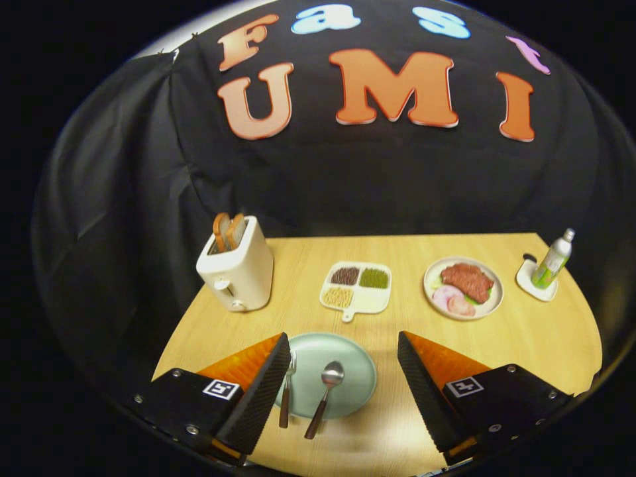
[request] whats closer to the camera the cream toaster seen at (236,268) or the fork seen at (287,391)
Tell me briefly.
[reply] Closer: the fork
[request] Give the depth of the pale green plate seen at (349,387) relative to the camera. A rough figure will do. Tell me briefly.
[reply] 11 inches from the camera.
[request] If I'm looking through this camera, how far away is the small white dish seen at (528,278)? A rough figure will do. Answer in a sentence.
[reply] The depth is 15 inches.
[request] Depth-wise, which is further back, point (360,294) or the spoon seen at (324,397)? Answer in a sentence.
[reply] My answer is point (360,294).
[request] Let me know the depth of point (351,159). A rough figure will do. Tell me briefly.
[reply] 24 inches from the camera.
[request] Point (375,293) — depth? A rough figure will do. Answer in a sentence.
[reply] It's roughly 18 inches from the lens.
